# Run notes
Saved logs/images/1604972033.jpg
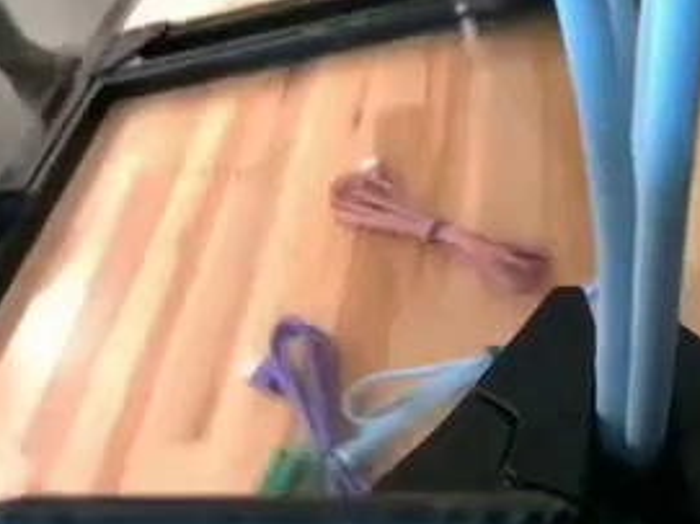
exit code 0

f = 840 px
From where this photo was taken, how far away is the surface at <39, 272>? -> 62.9 centimetres.
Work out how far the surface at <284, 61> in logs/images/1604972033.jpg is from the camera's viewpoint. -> 70.8 centimetres.
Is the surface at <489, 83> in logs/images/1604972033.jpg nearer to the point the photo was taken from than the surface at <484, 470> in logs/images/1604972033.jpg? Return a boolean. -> False
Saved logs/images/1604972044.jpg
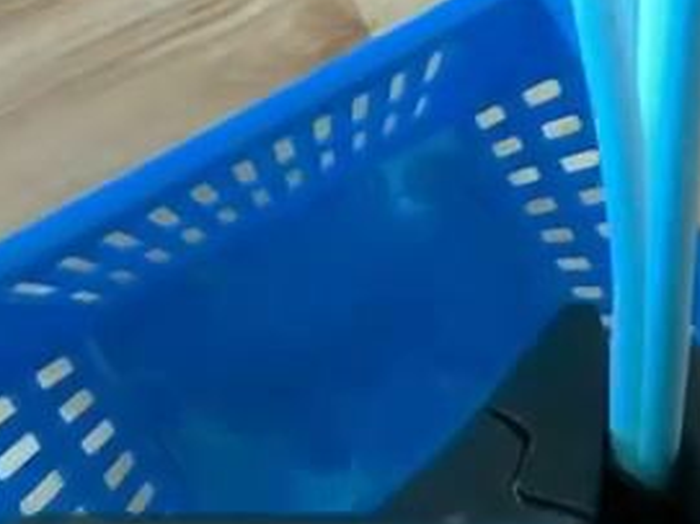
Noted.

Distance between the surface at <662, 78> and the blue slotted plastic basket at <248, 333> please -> 14.1 centimetres.
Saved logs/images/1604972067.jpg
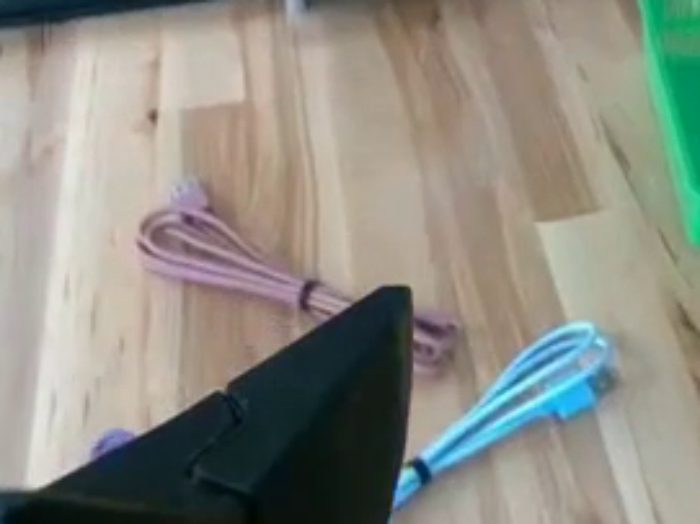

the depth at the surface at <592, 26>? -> 48.2 centimetres.
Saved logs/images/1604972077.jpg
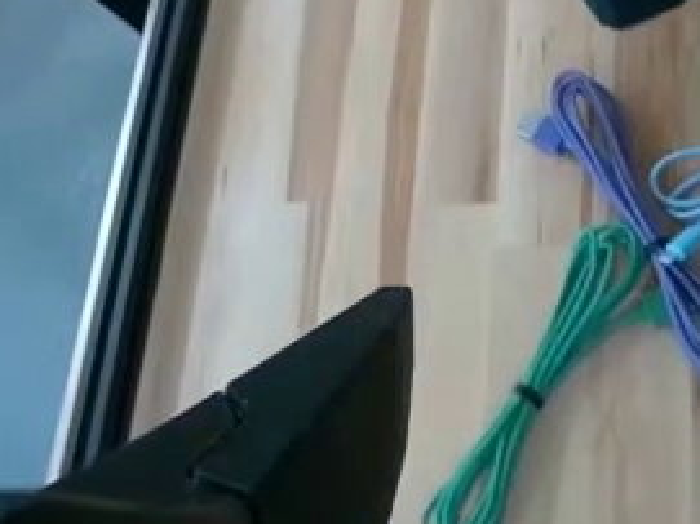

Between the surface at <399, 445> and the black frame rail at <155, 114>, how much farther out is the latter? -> 40.3 centimetres.
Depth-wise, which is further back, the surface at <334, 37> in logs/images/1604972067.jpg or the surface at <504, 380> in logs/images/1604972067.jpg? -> The surface at <334, 37> in logs/images/1604972067.jpg.
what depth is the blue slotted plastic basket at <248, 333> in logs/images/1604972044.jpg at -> 18.9 centimetres.
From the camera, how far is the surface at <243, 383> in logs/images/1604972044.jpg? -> 19.0 centimetres.
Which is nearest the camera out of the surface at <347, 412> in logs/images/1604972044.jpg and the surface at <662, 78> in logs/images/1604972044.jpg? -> The surface at <662, 78> in logs/images/1604972044.jpg.
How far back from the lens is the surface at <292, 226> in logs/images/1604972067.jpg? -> 42.3 centimetres.
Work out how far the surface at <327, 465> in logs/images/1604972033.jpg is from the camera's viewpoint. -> 40.7 centimetres.
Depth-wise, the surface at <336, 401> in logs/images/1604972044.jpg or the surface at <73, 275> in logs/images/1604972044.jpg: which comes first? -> The surface at <73, 275> in logs/images/1604972044.jpg.
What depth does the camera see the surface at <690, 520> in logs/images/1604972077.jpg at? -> 32.8 centimetres.
